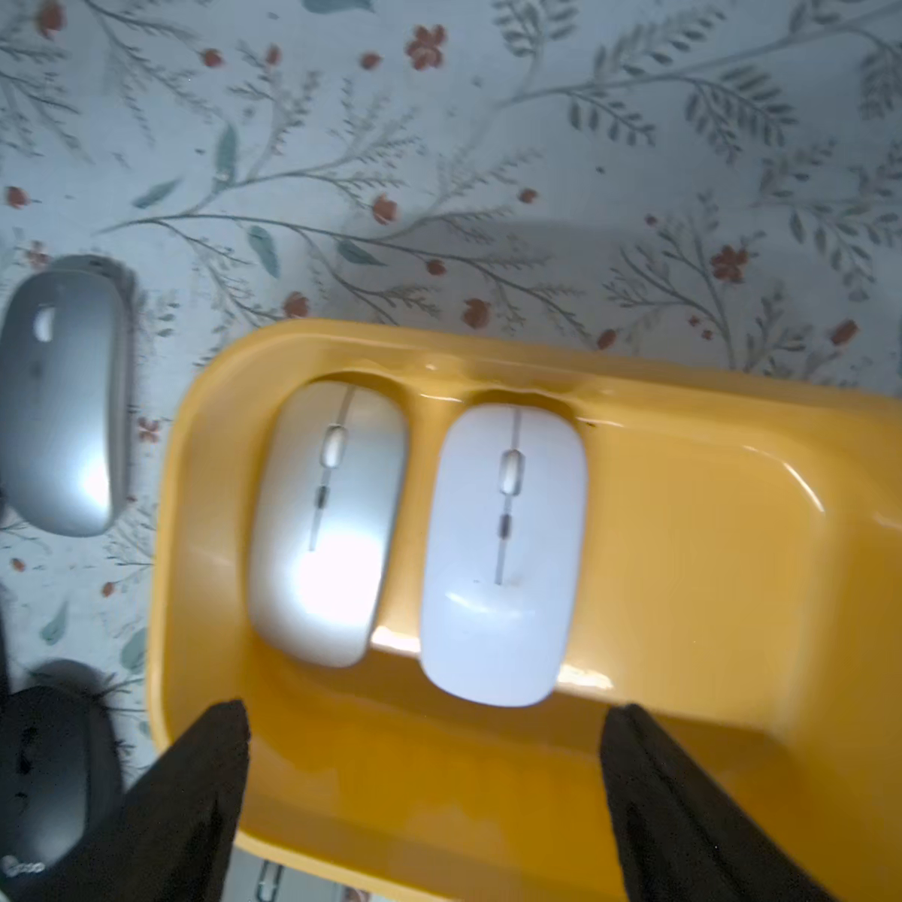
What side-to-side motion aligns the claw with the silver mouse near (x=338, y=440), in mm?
left 36

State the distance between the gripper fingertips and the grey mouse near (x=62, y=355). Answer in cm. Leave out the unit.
21.9

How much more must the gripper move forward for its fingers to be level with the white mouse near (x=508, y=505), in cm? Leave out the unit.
9.5

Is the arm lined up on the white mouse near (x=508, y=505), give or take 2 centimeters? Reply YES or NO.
NO

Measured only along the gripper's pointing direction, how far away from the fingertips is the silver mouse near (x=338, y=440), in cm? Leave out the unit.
11.1

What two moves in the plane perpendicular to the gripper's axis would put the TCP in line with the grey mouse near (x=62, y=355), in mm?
left 160 / up 21

